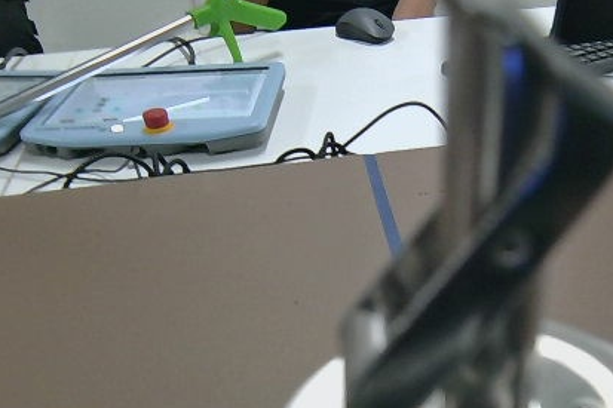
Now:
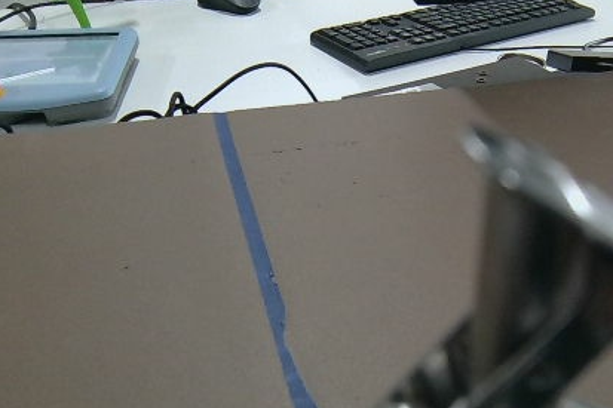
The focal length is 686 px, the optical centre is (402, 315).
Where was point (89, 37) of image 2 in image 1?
[242, 71]
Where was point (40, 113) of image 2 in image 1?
[203, 145]
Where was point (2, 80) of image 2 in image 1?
[171, 115]
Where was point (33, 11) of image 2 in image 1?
[191, 45]
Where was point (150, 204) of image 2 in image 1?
[313, 242]
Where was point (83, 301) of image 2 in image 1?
[263, 332]
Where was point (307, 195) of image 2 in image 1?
hidden
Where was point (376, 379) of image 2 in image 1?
out of view
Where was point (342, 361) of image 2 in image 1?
hidden
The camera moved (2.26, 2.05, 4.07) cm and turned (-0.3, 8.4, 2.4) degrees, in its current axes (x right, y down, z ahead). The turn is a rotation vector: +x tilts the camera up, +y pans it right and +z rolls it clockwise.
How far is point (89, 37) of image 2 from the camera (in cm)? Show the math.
Match in image 1: (242, 71)
Lens distortion: small
With the camera's turn undone = (242, 71) rotated by (0.3, -8.4, -2.4) degrees = (120, 65)
Shift in x = 120 - 89 = 31 px
Pixels from centre = 120 - 402 = -282 px
Depth = (focal length * move right - pixels from centre * move ahead) / shift = (686 * 2.26 - (-282) * 4.07) / 31 = (1550.36 - (-1147.74)) / 31 = 2698.1 / 31 = 87.0 cm
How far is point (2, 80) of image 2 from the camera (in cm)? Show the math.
Match in image 1: (171, 115)
Lens distortion: small
With the camera's turn undone = (171, 115) rotated by (0.3, -8.4, -2.4) degrees = (43, 111)
Shift in x = 43 - 2 = 41 px
Pixels from centre = 43 - 402 = -359 px
Depth = (focal length * move right - pixels from centre * move ahead) / shift = (686 * 2.26 - (-359) * 4.07) / 41 = (1550.36 - (-1461.13)) / 41 = 3011.49 / 41 = 73.5 cm
